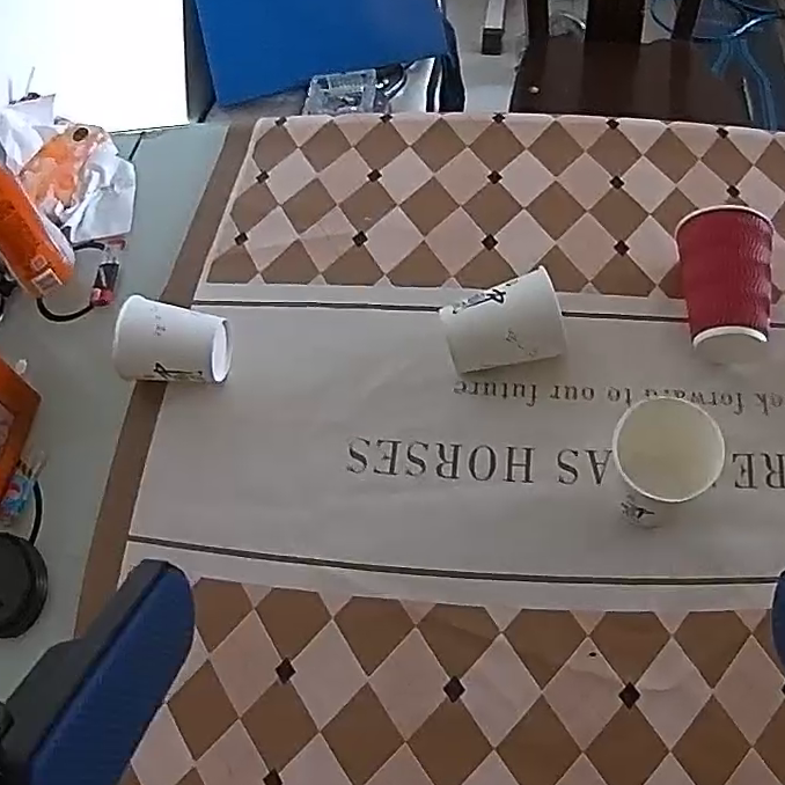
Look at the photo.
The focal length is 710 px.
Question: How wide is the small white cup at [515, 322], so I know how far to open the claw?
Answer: roughly 6.1 cm

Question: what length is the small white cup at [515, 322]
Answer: roughly 9.0 cm

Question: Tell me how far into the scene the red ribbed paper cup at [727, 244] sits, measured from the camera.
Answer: roughly 55.7 cm

